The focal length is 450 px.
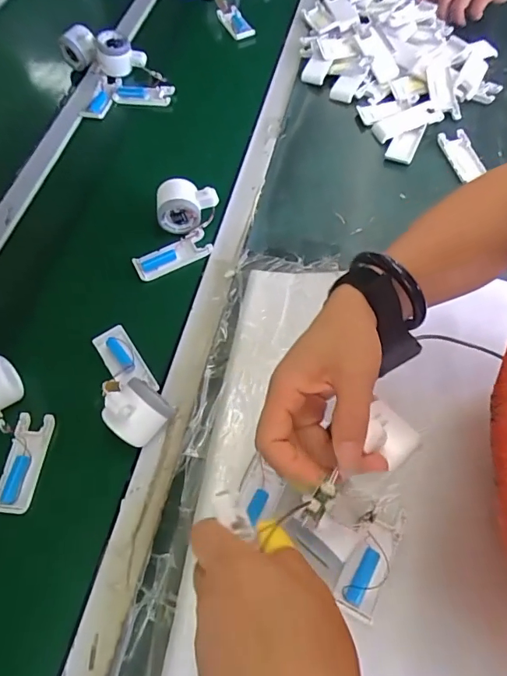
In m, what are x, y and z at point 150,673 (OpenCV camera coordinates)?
(-0.091, 0.296, 0.401)

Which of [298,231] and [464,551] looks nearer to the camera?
[464,551]

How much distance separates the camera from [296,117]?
731 millimetres

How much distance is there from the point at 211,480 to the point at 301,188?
428 mm

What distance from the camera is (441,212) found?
13.77 inches

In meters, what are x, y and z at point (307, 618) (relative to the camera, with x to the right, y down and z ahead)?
(0.024, 0.128, 0.207)

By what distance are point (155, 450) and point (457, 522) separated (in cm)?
31.2

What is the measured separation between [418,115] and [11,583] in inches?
34.73

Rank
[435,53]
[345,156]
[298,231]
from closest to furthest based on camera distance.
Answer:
[298,231], [345,156], [435,53]

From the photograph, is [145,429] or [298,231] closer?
[145,429]

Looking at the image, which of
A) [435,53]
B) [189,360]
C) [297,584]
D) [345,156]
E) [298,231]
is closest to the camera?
[297,584]

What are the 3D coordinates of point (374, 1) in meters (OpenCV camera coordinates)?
(0.223, -0.618, 0.825)

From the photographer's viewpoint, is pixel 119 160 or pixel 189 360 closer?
pixel 189 360

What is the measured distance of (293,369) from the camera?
28.6 cm

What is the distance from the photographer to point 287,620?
207 mm

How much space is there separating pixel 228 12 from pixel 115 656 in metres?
1.032

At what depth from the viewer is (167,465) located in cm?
48.4

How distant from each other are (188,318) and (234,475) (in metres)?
0.206

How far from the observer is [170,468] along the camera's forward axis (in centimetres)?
48.3

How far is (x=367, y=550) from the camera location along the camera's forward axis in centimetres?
42.7

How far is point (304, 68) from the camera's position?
0.757 meters

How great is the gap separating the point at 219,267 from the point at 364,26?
1.822ft

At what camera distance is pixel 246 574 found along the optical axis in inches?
8.65
